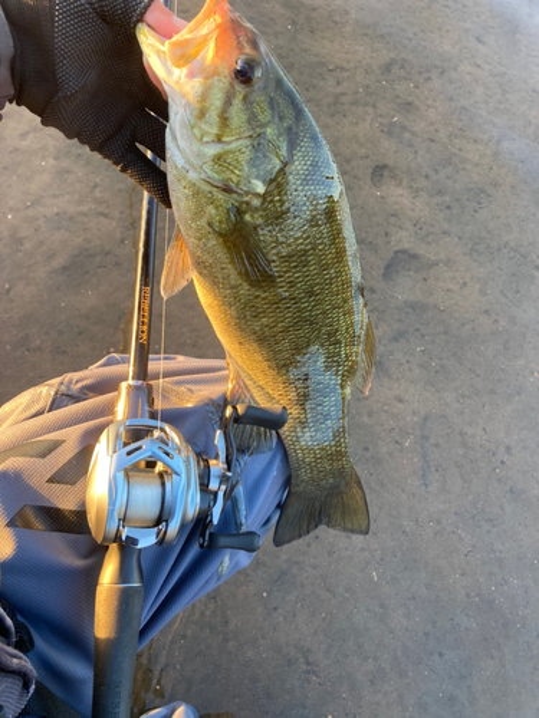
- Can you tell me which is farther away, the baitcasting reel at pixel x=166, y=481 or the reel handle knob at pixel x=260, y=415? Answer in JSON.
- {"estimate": "reel handle knob"}
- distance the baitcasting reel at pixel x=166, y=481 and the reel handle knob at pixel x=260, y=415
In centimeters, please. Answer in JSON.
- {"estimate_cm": 6.7}
